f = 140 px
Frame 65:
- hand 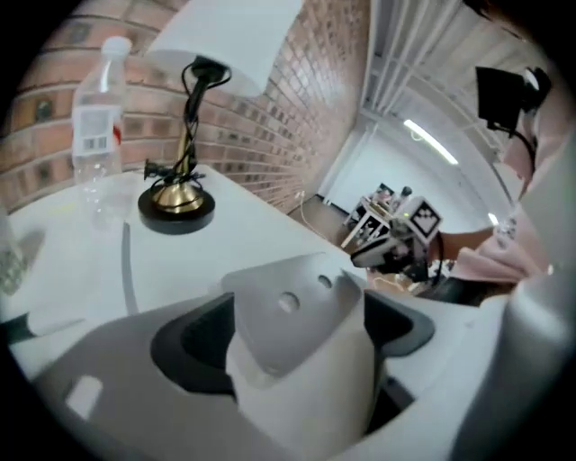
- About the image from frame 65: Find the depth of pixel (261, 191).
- I'd say 897 millimetres.
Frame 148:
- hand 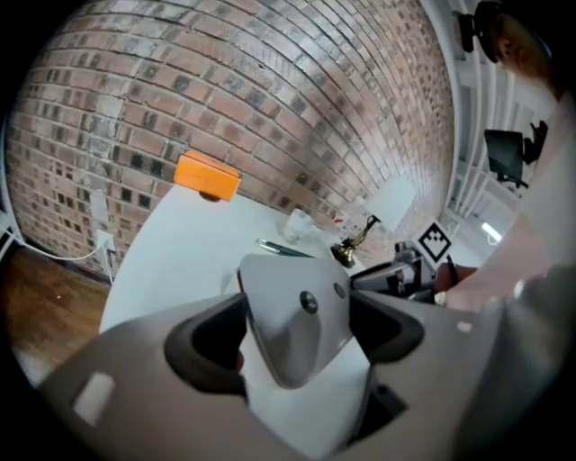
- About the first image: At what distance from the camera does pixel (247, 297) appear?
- Its depth is about 146 millimetres.
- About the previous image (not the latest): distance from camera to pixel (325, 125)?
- The camera is 1108 millimetres from pixel (325, 125).
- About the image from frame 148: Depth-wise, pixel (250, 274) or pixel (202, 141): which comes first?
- That would be pixel (250, 274).
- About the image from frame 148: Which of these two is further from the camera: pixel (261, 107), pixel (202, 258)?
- Pixel (261, 107), it's more distant.
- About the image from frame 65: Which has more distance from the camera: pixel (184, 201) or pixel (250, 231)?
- Pixel (250, 231), I'd say.
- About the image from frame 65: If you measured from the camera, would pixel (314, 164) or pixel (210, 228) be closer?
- Should be pixel (210, 228).
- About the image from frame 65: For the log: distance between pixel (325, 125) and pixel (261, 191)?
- 941 millimetres or so.
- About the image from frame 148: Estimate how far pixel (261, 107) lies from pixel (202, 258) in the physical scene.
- It comes to 479 millimetres.
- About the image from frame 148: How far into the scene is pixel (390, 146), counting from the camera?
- Somewhere near 667 millimetres.
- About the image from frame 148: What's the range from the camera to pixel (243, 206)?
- Maybe 427 millimetres.
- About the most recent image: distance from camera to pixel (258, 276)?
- 104 millimetres, roughly.
